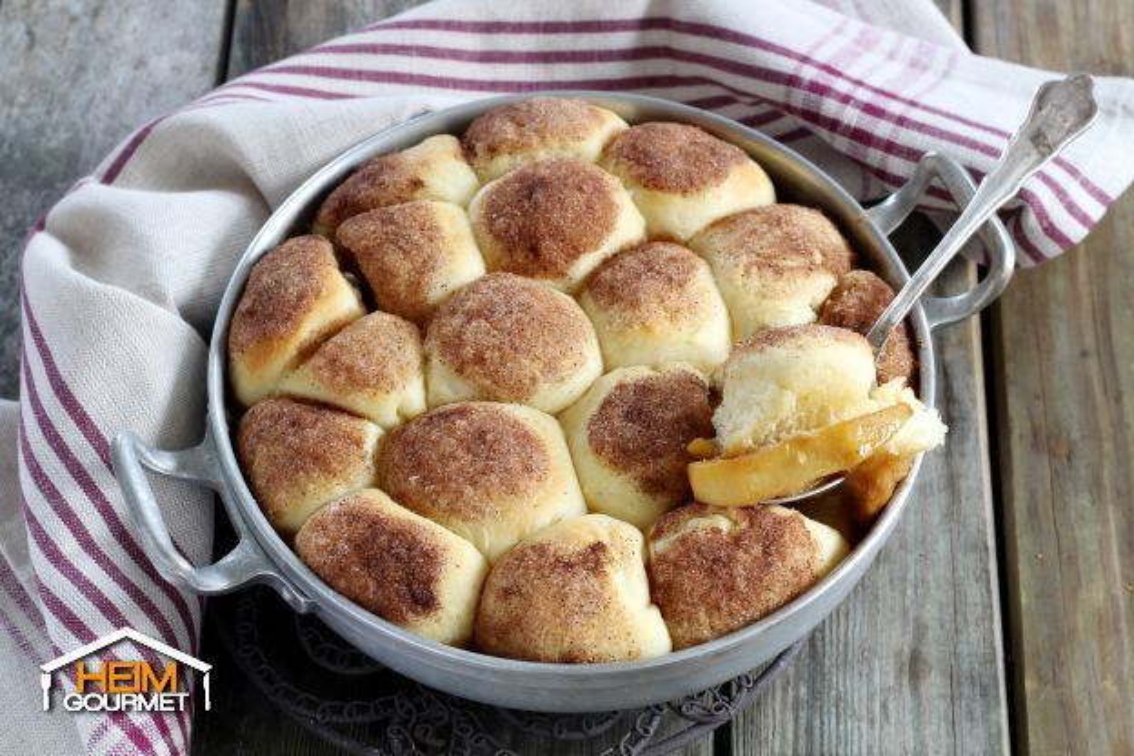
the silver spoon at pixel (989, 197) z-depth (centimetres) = 73.4
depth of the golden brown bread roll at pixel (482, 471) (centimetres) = 67.5
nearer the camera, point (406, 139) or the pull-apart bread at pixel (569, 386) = pull-apart bread at pixel (569, 386)
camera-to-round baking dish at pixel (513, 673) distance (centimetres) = 64.5
